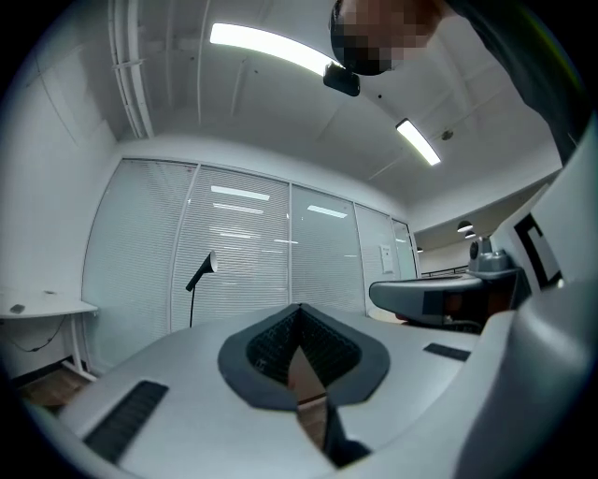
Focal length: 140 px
Pixel (386, 183) is how far from the camera?
Answer: 2.79 meters
Pixel (424, 252) — depth?
Answer: 3.22 meters
For pixel (310, 265) and pixel (424, 291), how much farther from the camera is the first?
Answer: 1.38 meters
Estimate the distance between the camera and pixel (273, 297).
Answer: 1.23 meters
